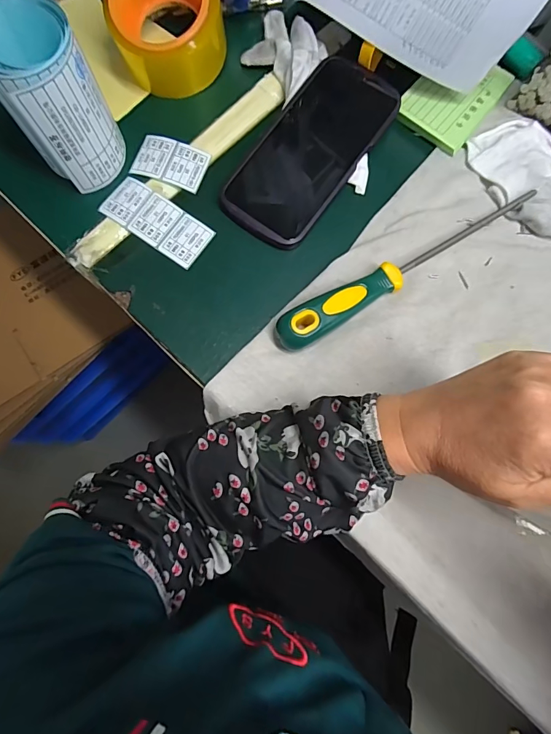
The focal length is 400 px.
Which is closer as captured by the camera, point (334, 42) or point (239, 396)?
point (239, 396)

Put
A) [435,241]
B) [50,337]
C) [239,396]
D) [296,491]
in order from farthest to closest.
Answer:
[50,337], [435,241], [239,396], [296,491]

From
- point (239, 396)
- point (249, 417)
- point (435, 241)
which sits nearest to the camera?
point (249, 417)

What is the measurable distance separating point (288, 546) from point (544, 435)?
0.32m

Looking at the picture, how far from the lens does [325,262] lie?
12.96 inches

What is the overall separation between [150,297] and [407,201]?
0.23 m

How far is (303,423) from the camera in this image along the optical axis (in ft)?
0.80

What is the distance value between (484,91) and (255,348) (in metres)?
0.31

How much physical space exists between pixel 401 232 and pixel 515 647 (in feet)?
1.03

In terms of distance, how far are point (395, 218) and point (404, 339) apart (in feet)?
0.34

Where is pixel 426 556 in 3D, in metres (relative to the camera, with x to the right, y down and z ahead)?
(0.108, 0.136, 0.293)

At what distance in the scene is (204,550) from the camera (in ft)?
0.86

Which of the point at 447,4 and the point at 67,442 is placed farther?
the point at 67,442

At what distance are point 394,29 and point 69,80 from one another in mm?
248

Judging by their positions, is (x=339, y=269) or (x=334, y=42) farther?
(x=334, y=42)

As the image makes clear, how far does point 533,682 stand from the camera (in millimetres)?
282

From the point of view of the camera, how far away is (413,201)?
34.2cm

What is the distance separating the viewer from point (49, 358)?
0.58 metres

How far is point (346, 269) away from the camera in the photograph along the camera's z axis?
32.6 centimetres

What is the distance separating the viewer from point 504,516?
29.6 cm

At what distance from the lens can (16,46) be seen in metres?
0.26

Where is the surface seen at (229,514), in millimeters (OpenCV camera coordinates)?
(-29, 93, 253)

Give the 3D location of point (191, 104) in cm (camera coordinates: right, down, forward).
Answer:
(-8.2, -25.6, 38.2)
